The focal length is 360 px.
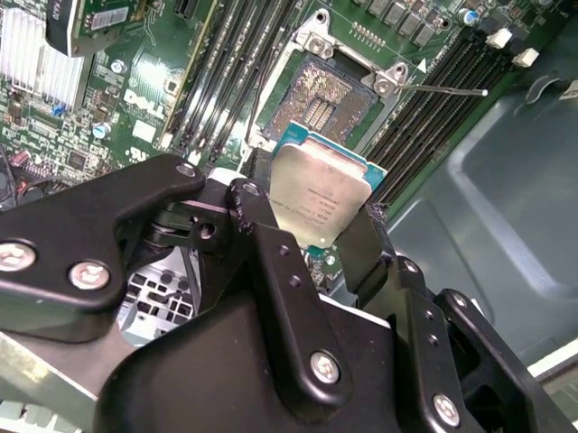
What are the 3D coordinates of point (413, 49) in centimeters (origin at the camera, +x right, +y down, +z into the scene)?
(7.2, -9.6, 20.5)

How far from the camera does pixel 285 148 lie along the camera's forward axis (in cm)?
13.5

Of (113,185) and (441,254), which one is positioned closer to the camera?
(113,185)

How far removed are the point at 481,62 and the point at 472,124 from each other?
39 mm

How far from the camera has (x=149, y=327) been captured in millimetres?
231

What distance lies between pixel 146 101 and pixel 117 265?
191 mm

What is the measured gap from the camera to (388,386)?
75 millimetres

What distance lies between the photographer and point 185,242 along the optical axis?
10.2 cm

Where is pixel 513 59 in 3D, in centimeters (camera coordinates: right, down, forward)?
(12.5, -8.6, 19.5)

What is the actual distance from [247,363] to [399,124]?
0.661ft

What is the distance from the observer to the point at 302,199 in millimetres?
148

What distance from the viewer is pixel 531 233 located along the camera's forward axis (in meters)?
0.164

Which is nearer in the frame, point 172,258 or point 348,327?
point 348,327

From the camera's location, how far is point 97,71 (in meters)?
0.217

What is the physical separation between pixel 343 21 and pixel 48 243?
0.630 feet

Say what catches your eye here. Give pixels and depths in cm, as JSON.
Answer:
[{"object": "cpu", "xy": [317, 191], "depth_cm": 14.6}]

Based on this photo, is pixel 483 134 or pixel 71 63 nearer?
pixel 71 63

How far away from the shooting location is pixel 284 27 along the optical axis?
20.0cm
